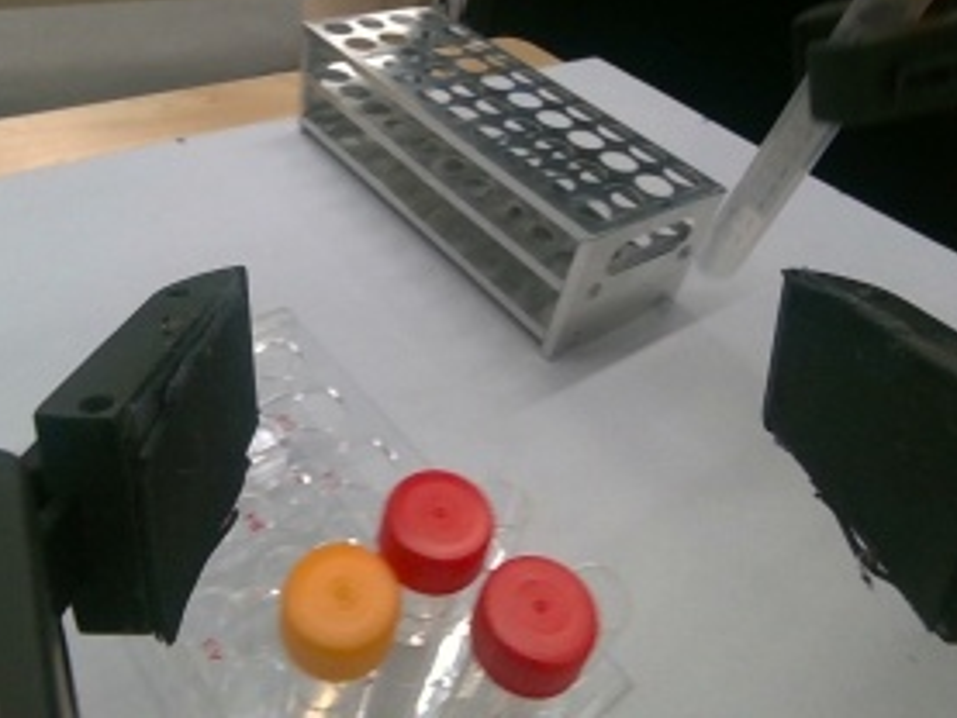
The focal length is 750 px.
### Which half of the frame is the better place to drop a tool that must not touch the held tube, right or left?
left

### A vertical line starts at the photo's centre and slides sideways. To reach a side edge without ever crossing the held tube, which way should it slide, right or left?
left

